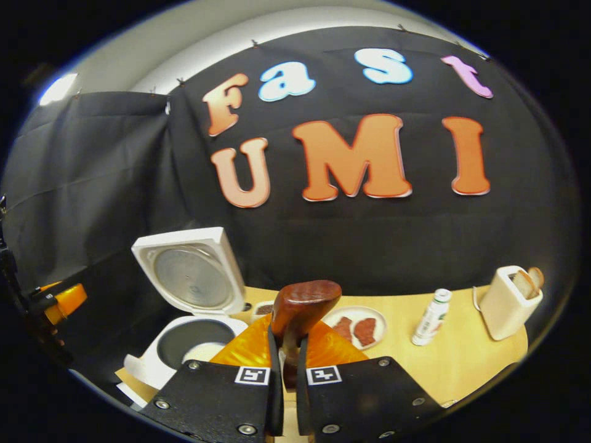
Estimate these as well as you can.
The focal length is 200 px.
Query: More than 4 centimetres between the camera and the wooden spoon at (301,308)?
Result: yes
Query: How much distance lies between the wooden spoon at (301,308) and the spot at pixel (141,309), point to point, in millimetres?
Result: Roughly 1092 millimetres.
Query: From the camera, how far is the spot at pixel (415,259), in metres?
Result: Somewhere near 0.629 metres.
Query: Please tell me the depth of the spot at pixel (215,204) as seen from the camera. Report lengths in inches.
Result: The depth is 36.7 inches.
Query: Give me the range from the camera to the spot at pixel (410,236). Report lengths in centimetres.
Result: The spot at pixel (410,236) sits about 61.9 centimetres away.
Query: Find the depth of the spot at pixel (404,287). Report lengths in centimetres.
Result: I'd estimate 67.8 centimetres.
